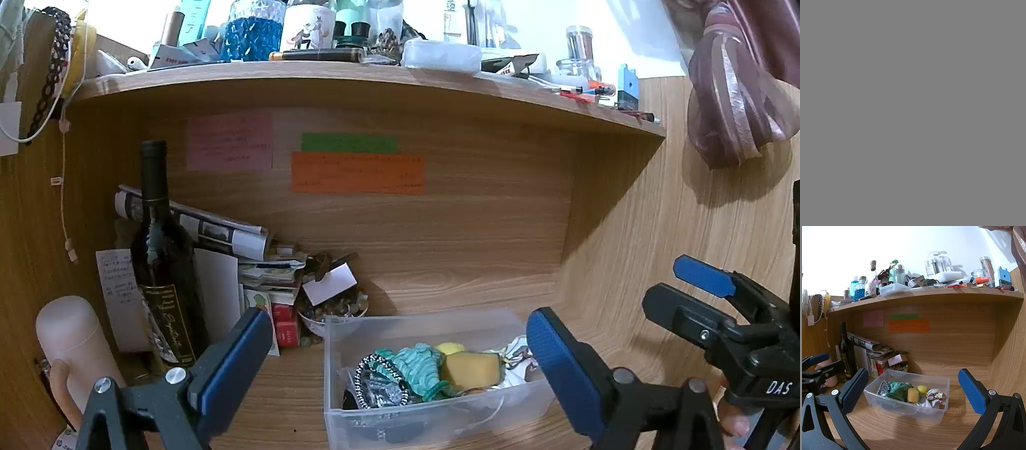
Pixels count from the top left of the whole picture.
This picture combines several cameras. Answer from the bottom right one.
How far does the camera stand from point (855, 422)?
20.9cm

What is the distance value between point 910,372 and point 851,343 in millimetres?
333

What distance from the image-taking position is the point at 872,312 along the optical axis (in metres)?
0.55

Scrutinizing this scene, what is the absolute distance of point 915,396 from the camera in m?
0.26

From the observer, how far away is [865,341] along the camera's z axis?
438 mm

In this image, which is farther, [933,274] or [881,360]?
[881,360]

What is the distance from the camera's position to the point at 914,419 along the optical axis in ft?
0.82

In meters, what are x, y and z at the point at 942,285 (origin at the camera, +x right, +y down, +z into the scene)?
(0.071, -0.130, 0.235)

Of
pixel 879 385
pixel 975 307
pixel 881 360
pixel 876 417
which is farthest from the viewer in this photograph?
pixel 881 360

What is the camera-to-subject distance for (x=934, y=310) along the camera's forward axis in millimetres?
450

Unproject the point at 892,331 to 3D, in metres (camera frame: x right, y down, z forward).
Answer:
(-0.111, -0.035, 0.534)

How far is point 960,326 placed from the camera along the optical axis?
0.43 metres

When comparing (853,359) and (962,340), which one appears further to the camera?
(962,340)

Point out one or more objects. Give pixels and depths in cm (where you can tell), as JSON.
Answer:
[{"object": "teal cloth", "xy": [898, 389], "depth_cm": 28.7}, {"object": "counter", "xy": [967, 424]}, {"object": "clear plastic bin", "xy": [874, 398]}]

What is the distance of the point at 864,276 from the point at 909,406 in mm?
478

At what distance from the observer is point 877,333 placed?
56.2 cm

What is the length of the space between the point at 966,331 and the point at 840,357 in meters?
0.63

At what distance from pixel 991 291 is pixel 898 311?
0.41 m
